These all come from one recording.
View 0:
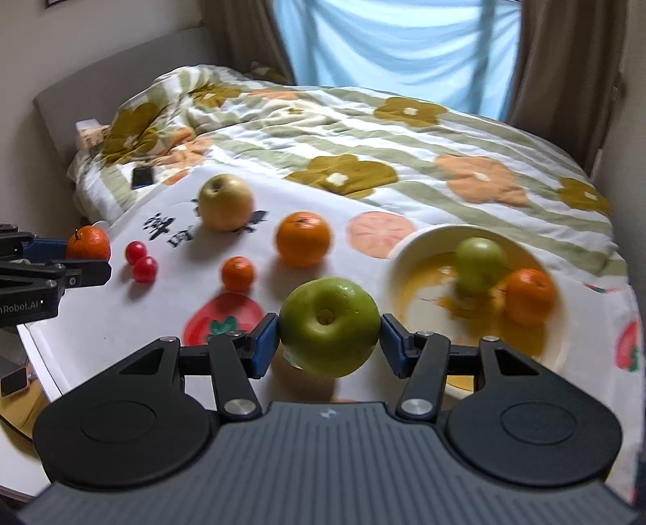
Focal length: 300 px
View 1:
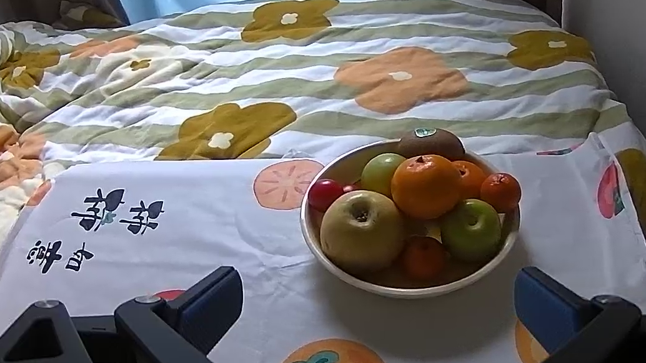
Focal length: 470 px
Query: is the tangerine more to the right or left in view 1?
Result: Right
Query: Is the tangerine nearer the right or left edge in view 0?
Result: Right
